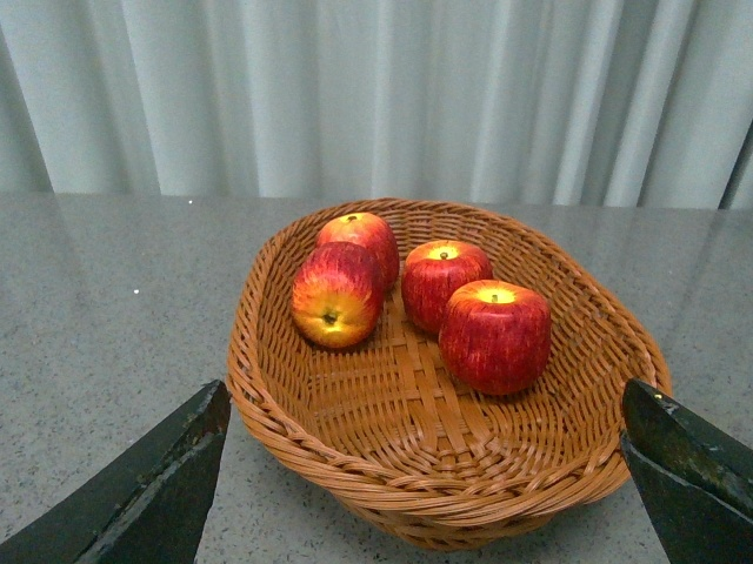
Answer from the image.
[request] Jaw opening for the red apple @ column 495, row 335? (Unit: cm)
[reply] 6.7 cm
[request] what depth is the red apple @ column 495, row 335 at
(Unit: cm)
[reply] 27.2 cm
